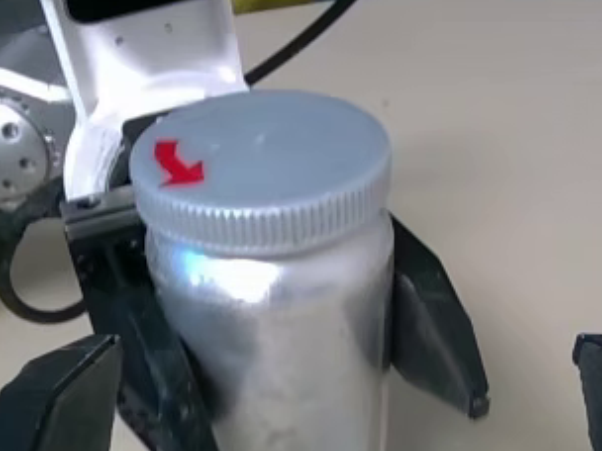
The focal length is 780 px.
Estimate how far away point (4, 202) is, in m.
0.278
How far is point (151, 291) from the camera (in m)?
0.169
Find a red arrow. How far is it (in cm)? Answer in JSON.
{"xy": [183, 175], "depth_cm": 14.1}
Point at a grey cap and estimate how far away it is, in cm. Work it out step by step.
Pixel: (256, 171)
Endpoints: (131, 173), (389, 173)
Apparent size = 389 - 131 = 258 px
Physical size ≈ 4.7 cm
Depth = focal length · physical size / apparent size = 780 · 4.7 / 258 = 14.2 cm
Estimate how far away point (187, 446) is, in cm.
15.3
